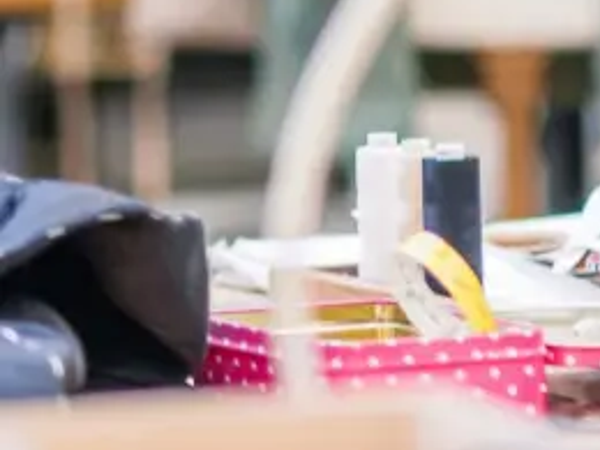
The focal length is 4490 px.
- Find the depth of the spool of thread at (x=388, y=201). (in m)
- I'd estimate 2.31 m.
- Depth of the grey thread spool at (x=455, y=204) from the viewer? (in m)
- 2.28 m.
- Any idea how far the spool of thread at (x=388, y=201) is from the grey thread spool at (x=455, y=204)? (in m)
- Best guess: 0.05 m.
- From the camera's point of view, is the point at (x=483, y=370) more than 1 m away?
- Yep
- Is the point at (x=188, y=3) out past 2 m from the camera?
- Yep
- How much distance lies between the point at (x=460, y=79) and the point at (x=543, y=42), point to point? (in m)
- Straight line: 0.07 m.
